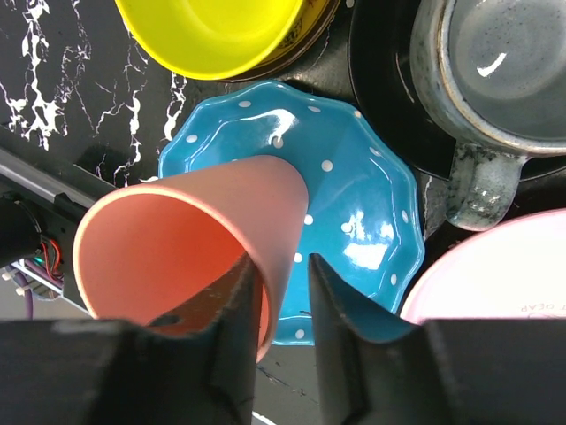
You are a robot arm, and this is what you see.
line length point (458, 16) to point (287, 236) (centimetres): 15.1
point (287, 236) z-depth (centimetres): 15.7
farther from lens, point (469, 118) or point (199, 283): point (199, 283)
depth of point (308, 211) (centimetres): 24.4
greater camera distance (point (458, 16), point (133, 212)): point (458, 16)
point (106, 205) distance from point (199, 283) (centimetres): 7.9
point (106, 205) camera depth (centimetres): 12.7
